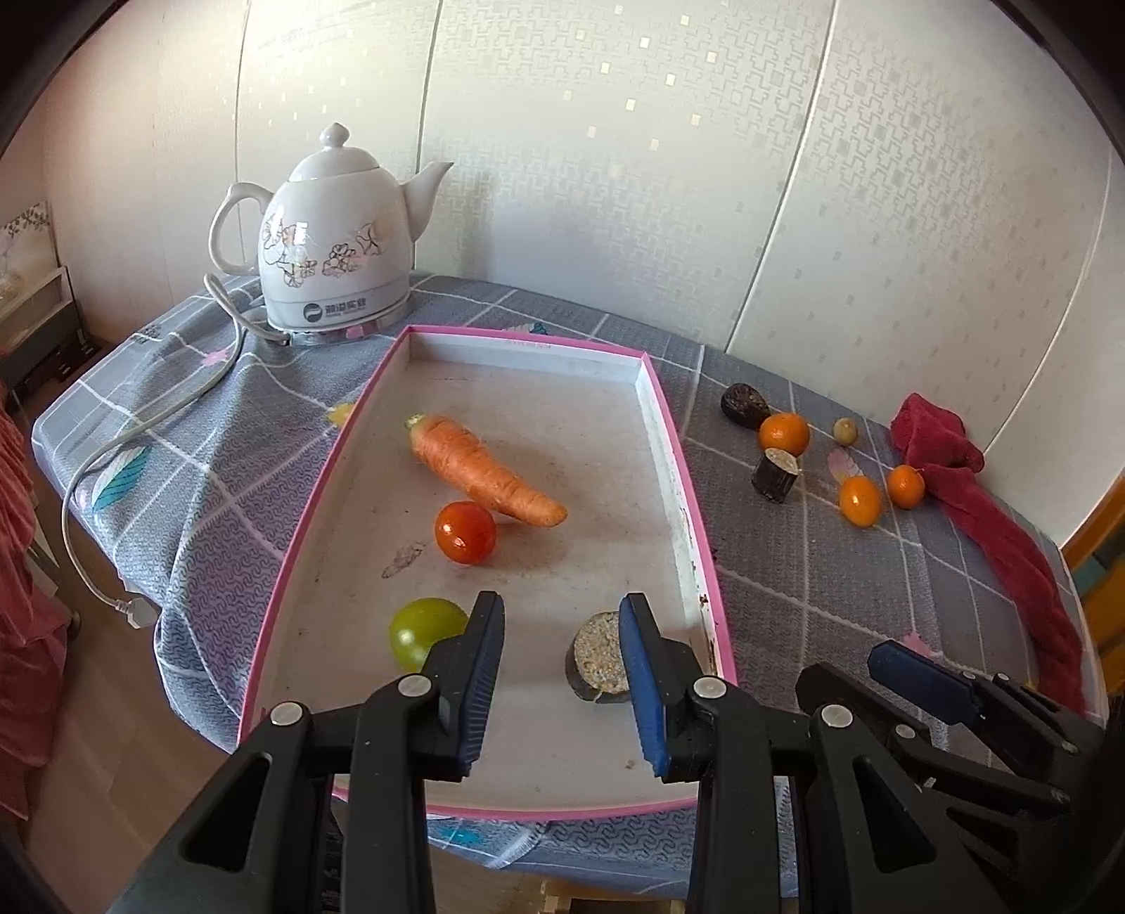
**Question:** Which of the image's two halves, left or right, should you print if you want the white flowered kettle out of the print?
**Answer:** Right.

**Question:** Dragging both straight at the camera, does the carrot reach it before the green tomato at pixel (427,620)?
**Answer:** No.

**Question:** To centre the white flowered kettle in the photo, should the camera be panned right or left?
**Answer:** Left.

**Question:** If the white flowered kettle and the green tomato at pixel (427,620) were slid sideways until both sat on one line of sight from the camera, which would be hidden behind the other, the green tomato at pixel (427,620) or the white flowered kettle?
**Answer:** The white flowered kettle.

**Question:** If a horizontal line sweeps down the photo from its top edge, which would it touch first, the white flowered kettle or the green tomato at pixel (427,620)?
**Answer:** The white flowered kettle.

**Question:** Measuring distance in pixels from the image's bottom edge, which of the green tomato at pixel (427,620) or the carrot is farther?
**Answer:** The carrot.

